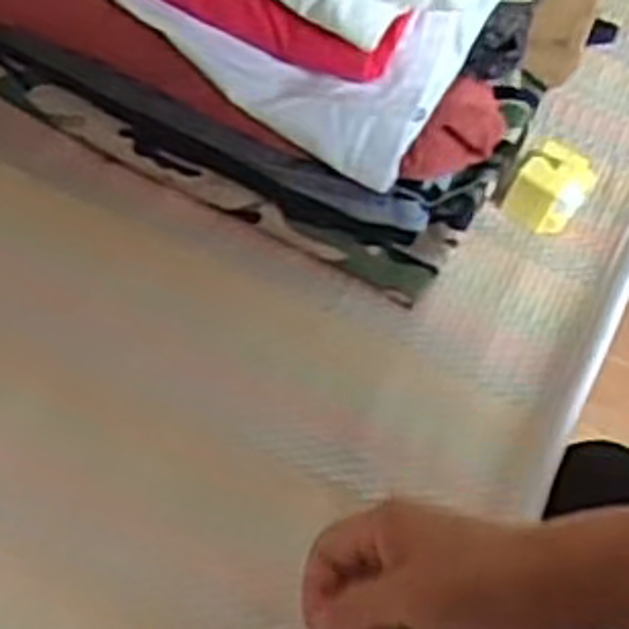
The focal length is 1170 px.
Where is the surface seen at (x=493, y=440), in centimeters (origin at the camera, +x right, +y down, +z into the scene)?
(10.5, 7.4, 72.8)

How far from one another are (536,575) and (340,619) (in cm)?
9.7

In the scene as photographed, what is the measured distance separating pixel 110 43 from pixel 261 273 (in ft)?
0.606

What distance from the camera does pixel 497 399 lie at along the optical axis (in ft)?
2.431

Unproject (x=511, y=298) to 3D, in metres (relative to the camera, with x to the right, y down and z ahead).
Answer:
(0.126, -0.012, 0.785)

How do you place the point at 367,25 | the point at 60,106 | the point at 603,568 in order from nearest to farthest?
the point at 603,568 → the point at 367,25 → the point at 60,106

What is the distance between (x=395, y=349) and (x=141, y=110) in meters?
0.234

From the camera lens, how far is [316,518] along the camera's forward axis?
0.678 metres

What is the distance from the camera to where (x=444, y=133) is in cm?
77.4

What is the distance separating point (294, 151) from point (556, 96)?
0.777ft

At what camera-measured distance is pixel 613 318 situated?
0.803 meters

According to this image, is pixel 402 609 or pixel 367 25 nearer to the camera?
pixel 402 609

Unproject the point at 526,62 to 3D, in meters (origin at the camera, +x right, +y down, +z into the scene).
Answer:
(0.150, -0.182, 0.850)

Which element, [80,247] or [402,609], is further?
[80,247]

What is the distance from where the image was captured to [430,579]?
52.2 centimetres

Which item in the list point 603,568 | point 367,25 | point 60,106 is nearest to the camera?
point 603,568

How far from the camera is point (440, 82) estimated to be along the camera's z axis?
2.518 ft

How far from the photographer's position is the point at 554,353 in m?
0.774

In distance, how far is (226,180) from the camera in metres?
0.780

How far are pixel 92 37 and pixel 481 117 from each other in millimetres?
268

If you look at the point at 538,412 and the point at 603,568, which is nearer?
the point at 603,568

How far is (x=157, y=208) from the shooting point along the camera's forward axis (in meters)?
0.788

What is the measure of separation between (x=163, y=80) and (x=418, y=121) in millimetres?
168
